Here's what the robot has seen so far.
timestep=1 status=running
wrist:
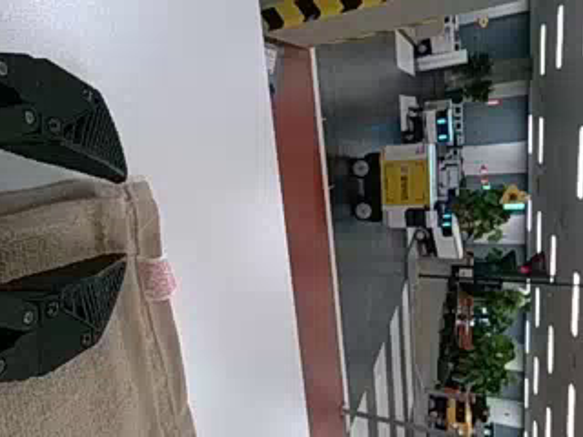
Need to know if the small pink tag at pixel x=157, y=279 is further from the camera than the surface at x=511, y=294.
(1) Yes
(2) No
2
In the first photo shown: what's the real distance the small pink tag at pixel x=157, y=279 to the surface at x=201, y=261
0.2 feet.
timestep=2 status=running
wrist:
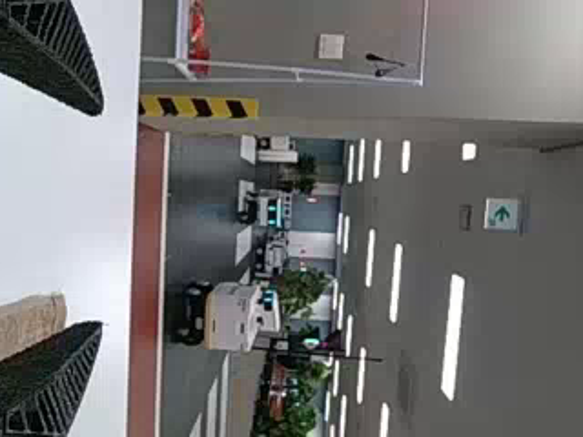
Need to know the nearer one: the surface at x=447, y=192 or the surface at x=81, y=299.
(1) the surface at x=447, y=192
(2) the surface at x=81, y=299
2
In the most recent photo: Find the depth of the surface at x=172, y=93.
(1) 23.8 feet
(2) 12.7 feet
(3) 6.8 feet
3
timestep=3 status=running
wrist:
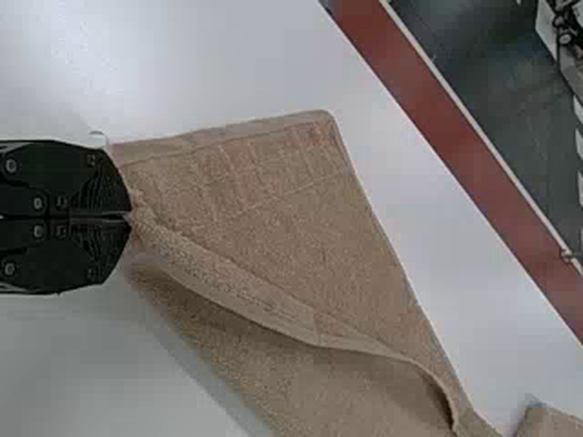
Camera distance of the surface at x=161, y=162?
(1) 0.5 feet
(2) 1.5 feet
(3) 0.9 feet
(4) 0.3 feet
3
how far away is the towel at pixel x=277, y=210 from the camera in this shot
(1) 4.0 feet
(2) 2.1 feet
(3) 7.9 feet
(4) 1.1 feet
4
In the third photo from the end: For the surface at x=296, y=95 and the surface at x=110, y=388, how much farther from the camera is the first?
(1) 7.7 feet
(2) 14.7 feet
1
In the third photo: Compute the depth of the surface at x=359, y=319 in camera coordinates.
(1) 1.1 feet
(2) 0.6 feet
1
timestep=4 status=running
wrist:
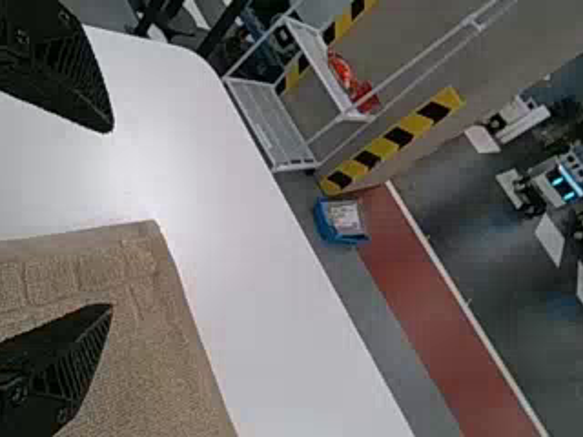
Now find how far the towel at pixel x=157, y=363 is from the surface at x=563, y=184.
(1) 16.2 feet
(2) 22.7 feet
2
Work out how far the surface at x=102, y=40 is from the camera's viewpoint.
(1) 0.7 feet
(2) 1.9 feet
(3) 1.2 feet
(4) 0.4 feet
3
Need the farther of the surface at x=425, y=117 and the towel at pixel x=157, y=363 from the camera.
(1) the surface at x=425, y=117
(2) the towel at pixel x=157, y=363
1
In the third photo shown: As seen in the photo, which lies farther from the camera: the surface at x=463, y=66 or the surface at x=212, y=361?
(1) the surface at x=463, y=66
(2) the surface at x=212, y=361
1
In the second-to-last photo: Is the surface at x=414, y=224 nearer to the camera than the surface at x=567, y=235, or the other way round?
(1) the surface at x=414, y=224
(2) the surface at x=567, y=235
1
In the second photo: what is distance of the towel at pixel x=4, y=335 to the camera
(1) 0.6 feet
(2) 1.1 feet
2
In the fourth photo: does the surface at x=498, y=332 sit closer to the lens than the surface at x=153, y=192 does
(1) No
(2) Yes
1
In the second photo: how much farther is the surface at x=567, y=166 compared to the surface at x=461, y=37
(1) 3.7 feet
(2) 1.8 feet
2
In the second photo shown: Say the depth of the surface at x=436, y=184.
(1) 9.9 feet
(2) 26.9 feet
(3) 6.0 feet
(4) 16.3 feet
4
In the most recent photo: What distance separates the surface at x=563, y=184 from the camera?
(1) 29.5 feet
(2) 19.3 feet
2
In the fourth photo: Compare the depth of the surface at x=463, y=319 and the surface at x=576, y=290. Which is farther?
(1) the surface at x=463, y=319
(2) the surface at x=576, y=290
2
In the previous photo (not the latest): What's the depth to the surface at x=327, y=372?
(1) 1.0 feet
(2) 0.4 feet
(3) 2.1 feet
1
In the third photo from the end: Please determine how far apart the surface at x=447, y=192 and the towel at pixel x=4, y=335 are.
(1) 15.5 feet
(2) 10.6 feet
1
